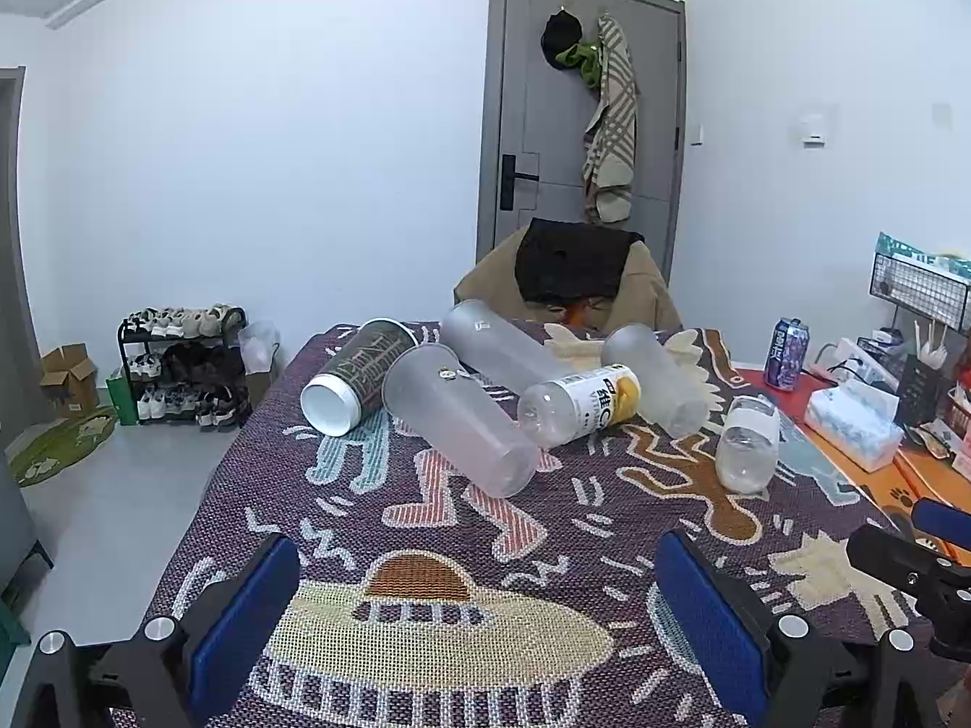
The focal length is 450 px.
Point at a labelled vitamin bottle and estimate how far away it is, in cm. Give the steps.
Position in the image: (584, 403)
Edge pixels: (569, 375), (588, 434)
Size in the image = sqrt((588 - 569)^2 + (434 - 375)^2) = 62 px
Real size: about 6.0 cm
Depth = focal length * real size / size in the image = 450 * 6.0 / 62 = 43.5 cm
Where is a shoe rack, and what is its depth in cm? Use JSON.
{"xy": [186, 367], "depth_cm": 166.7}
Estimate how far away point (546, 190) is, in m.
1.672
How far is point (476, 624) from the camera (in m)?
0.246
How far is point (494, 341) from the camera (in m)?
0.532
